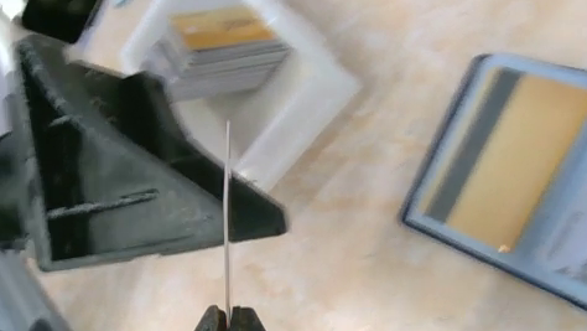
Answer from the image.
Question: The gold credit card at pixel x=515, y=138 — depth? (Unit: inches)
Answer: 10.5 inches

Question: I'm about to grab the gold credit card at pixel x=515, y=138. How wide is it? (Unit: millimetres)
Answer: 55 millimetres

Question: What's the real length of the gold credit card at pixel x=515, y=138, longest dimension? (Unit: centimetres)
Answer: 8.5 centimetres

